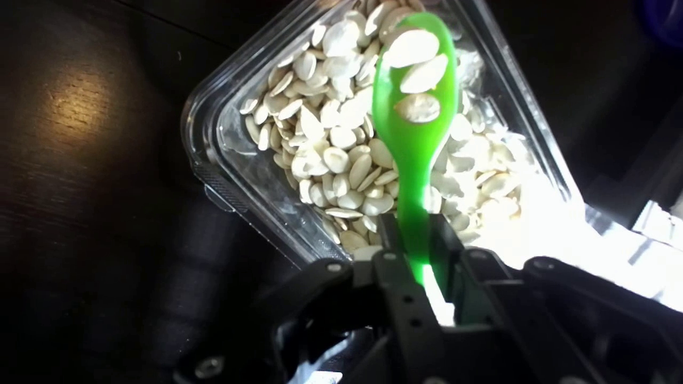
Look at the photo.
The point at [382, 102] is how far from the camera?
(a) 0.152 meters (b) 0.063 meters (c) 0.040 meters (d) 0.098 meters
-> (a) 0.152 meters
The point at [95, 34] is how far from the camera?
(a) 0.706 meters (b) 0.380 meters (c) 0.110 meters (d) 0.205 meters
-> (d) 0.205 meters
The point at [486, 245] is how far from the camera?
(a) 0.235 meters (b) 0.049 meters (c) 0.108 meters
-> (a) 0.235 meters
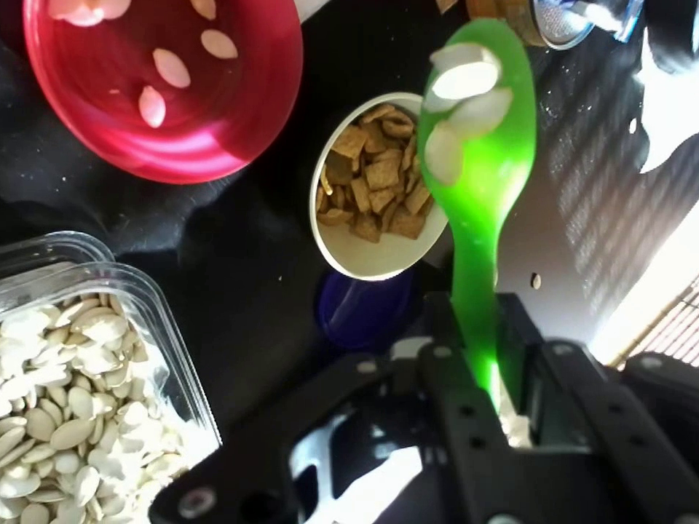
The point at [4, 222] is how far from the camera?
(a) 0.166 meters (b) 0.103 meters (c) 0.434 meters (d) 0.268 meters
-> (d) 0.268 meters
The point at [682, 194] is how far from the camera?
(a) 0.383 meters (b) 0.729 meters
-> (b) 0.729 meters
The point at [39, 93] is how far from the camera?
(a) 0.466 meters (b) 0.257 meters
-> (b) 0.257 meters
